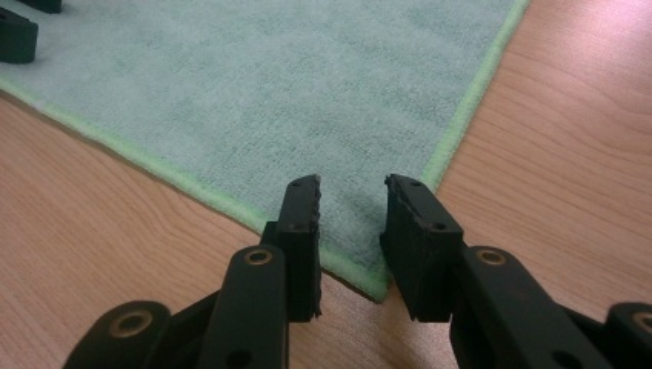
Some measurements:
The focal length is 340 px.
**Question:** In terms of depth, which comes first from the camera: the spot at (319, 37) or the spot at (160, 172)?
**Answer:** The spot at (160, 172) is the nearer one.

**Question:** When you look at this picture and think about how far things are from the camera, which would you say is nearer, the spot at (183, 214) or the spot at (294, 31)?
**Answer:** The spot at (183, 214).

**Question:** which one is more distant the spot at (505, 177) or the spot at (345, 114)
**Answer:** The spot at (345, 114) sits farther back.

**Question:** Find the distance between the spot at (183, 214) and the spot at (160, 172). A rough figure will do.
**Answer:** 0.02 meters or so.

